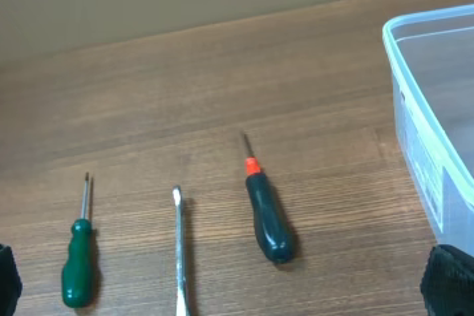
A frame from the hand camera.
Operator: How far is the screwdriver @ (274, 237) from where the fingertips are in centimetres? Number only.
Robot: 19.1
